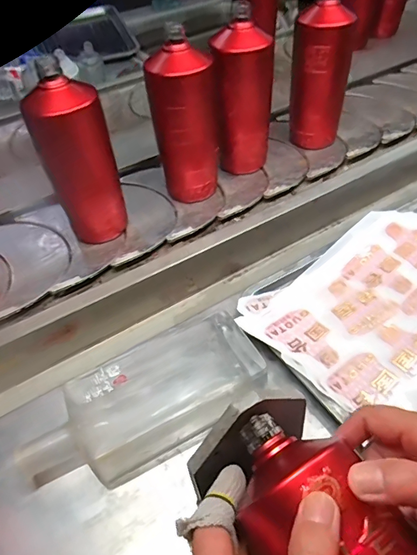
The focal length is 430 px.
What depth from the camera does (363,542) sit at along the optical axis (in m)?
0.21

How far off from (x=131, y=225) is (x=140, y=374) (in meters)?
0.26

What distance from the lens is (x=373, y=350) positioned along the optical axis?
0.44 m

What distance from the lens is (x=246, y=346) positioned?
0.43 meters

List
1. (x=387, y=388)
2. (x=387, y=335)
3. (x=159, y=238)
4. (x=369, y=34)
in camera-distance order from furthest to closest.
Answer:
(x=369, y=34) > (x=159, y=238) > (x=387, y=335) > (x=387, y=388)

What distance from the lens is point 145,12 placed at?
130.9 centimetres

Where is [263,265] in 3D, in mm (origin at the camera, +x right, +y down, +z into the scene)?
(75, -16, 592)

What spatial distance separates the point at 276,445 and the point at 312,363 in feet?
0.55

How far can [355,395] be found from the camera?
0.41m

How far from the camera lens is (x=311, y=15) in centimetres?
57.9

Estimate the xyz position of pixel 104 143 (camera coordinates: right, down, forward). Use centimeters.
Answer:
(-12.1, -15.7, 50.5)

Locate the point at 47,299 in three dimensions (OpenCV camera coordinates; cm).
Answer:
(-18.9, 2.6, 50.7)

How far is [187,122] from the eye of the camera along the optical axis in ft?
1.77

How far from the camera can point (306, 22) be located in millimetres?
580

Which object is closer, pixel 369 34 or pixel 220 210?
pixel 220 210

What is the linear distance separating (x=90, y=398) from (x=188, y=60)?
1.265ft

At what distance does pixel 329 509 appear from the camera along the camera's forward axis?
209mm

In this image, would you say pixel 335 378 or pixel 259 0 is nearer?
pixel 335 378

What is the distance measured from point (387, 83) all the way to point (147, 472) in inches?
32.04

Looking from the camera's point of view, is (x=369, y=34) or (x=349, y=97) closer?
(x=349, y=97)

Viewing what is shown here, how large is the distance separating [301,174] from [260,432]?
451 millimetres

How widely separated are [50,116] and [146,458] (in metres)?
0.35

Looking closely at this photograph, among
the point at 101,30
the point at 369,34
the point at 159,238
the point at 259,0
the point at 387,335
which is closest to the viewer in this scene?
the point at 387,335
